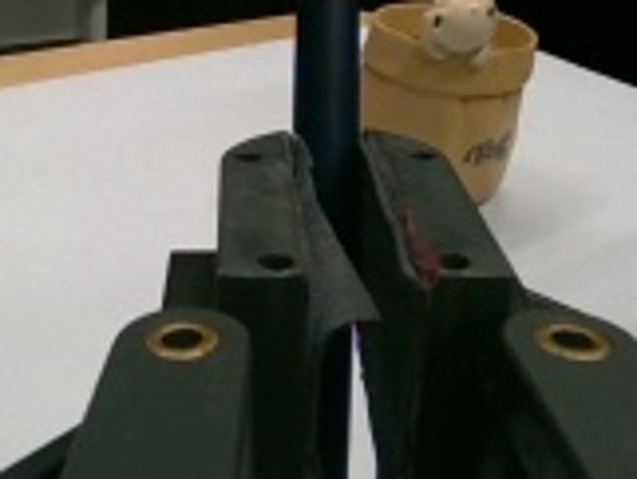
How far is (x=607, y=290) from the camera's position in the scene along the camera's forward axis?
1.174 ft

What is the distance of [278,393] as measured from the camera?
8.1 cm

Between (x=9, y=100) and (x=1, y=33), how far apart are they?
1.51 metres

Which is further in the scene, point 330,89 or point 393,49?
point 393,49

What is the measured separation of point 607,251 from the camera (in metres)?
0.39

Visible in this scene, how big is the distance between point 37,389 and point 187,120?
0.714ft

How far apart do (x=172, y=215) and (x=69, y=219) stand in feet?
0.14

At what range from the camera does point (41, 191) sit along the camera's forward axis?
365mm

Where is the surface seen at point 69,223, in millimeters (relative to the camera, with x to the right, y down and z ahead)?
(-102, -7, 345)

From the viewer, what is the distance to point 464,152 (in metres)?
0.37

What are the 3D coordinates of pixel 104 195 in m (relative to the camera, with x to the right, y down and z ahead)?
(-0.094, -0.019, 0.368)

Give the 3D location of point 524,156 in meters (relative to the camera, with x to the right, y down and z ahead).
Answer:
(0.107, -0.045, 0.461)

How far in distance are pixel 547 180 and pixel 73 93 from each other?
25.5 cm

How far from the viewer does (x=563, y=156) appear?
0.47 meters

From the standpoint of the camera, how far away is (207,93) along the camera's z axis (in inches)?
19.12

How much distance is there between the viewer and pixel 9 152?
0.39 m

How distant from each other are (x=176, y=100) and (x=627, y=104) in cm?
28.2

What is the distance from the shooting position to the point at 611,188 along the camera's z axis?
442 mm

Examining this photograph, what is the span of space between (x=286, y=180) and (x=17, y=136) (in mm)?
356

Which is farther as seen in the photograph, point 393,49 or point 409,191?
point 393,49
